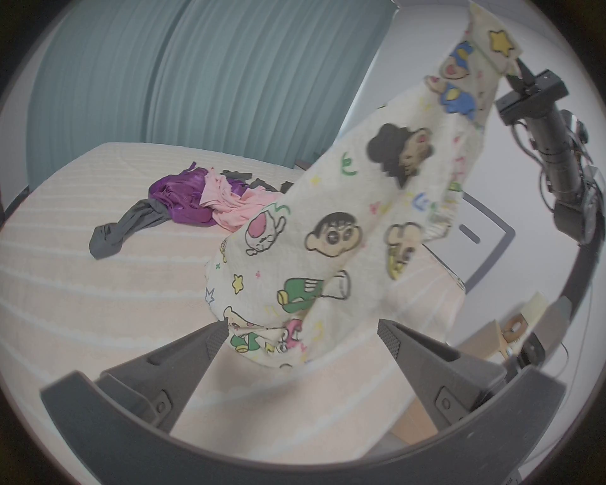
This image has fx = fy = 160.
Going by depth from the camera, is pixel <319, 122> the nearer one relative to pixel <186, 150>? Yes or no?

No.

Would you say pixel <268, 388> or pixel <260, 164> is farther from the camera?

Pixel <260, 164>.

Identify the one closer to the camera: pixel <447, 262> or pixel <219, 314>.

Pixel <219, 314>.

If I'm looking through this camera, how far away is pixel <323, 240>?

12.7 cm.

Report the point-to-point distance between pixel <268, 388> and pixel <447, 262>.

112.1 cm.

